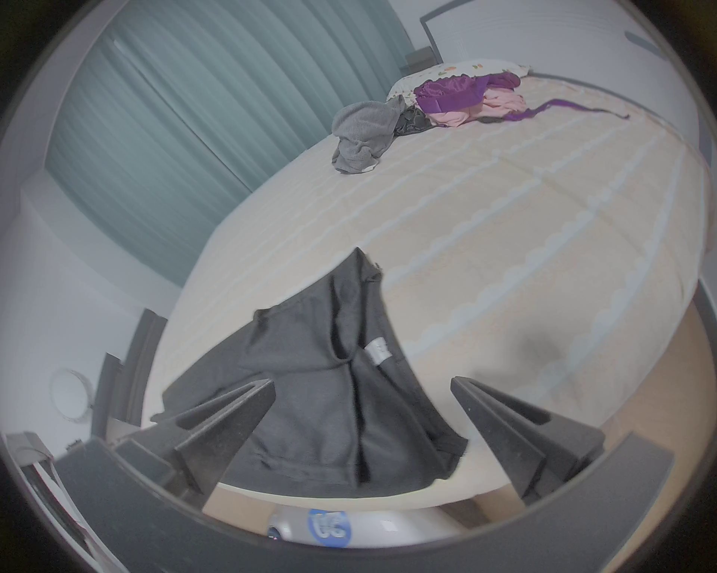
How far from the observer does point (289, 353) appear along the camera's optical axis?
187 millimetres

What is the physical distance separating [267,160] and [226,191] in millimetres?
443

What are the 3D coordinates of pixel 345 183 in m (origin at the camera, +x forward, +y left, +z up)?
(0.381, 0.027, 0.220)

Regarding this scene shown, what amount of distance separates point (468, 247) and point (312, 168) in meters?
0.652

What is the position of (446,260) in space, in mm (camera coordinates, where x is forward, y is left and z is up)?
(176, -84, 25)

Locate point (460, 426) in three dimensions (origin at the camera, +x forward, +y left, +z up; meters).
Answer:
(0.102, -0.068, -0.092)

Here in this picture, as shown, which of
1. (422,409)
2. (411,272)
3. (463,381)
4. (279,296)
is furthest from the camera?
(279,296)

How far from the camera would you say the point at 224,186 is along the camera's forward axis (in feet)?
4.239

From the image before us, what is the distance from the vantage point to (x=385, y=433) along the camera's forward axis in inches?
4.43

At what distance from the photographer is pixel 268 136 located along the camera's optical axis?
1.119 metres

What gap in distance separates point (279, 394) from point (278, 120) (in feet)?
5.383

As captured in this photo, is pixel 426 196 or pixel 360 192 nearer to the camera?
pixel 426 196

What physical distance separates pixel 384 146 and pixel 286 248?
0.330 metres

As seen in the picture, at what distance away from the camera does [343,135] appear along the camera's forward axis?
0.363m

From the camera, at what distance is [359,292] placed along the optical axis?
7.47 inches

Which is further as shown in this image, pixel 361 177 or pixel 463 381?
pixel 361 177

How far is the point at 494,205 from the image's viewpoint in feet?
0.578

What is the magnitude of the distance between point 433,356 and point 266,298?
26.1 cm

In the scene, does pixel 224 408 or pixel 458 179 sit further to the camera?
pixel 458 179

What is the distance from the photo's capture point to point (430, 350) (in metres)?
0.141

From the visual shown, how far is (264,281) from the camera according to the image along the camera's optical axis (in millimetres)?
328

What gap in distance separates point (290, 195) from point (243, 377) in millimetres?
521

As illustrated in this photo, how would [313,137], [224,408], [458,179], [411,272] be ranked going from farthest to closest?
[313,137] > [458,179] > [411,272] > [224,408]
